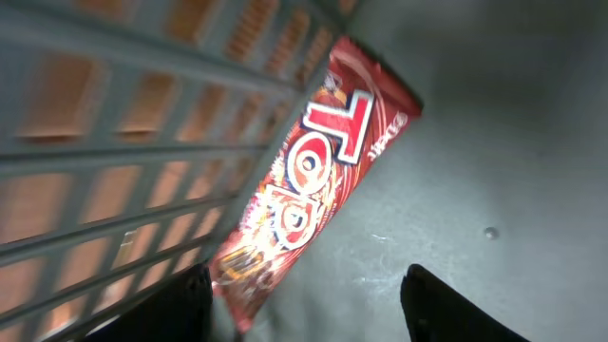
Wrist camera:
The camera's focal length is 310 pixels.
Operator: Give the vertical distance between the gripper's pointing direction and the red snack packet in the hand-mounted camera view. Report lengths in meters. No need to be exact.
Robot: Up by 0.03 m.
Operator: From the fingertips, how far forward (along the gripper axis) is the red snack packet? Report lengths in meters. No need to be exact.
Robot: 0.07 m.
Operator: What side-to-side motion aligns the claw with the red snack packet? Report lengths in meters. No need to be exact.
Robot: Right by 0.03 m.
